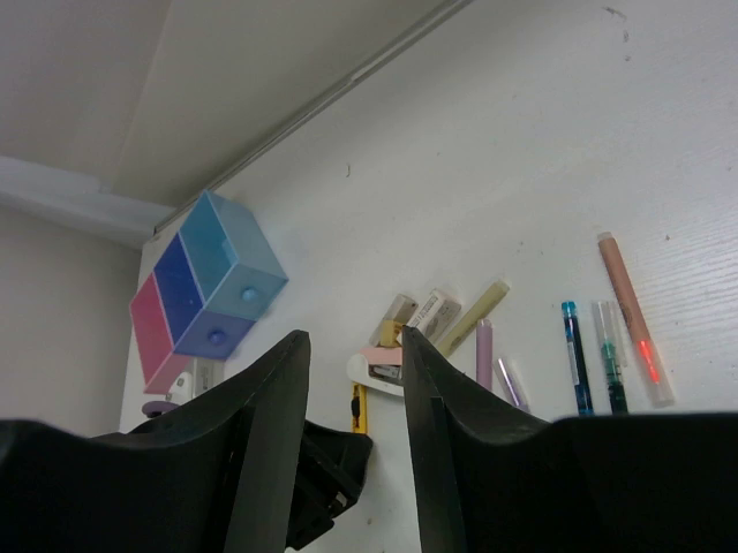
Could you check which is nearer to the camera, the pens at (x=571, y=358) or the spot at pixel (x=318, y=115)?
The pens at (x=571, y=358)
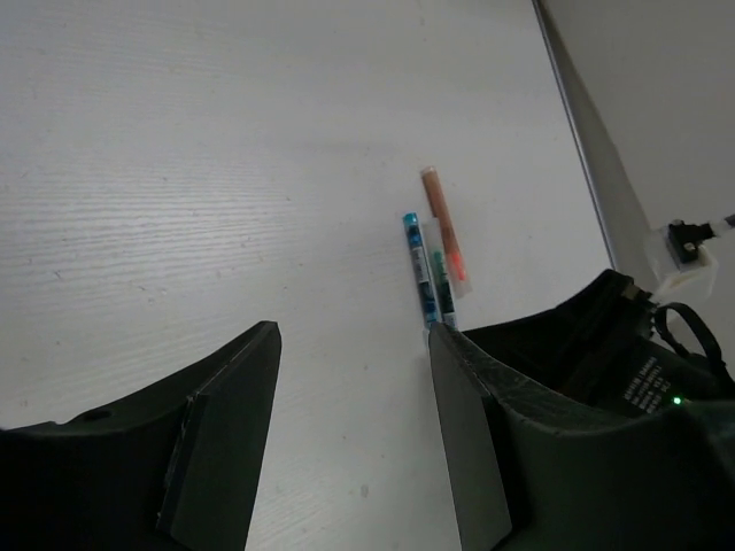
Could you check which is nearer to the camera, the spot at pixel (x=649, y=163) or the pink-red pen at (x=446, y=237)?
The pink-red pen at (x=446, y=237)
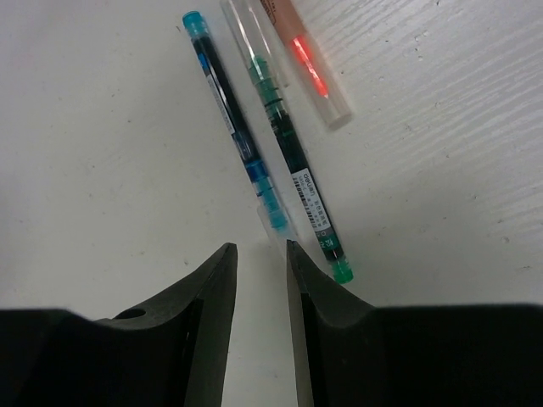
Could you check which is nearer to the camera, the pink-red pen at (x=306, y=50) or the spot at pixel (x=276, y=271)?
The pink-red pen at (x=306, y=50)
